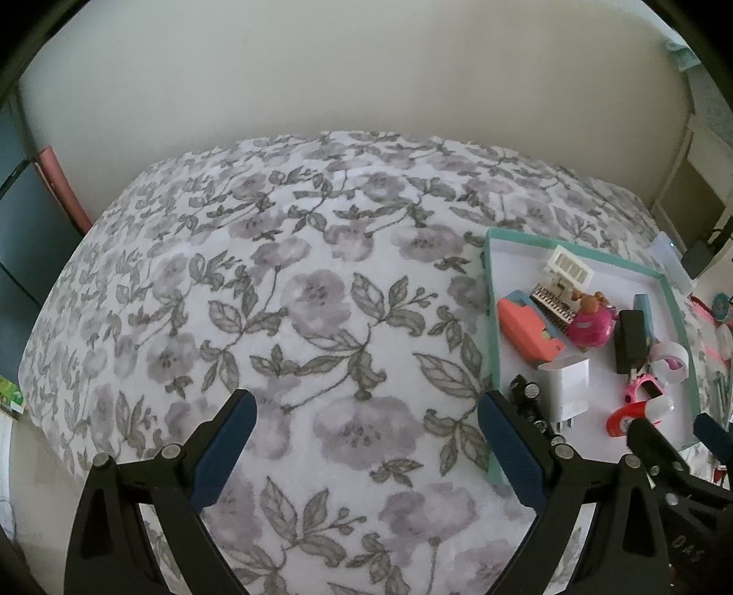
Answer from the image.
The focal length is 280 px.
Input: How much farther than pixel (390, 447) is pixel (224, 176) from the camera?
Output: about 22.4 centimetres
Input: I'd like to know the distance between pixel (446, 479) and pixel (412, 445).
Output: about 3.8 centimetres
Input: How far away does pixel (446, 479) sit from the point where this was shot?
Output: about 17.2 centimetres
Input: If you measured straight from pixel (390, 447) to pixel (359, 262) with a ruler, what would you get?
Output: about 17.6 centimetres
Input: Is pixel (412, 445) or is pixel (392, 214) the farther one from the camera?
Output: pixel (392, 214)
Input: What distance separates pixel (392, 214) from pixel (224, 176)?
Output: about 32.6 centimetres
Input: How far is pixel (570, 133) from where the picture was taken?
Output: about 35.5 centimetres
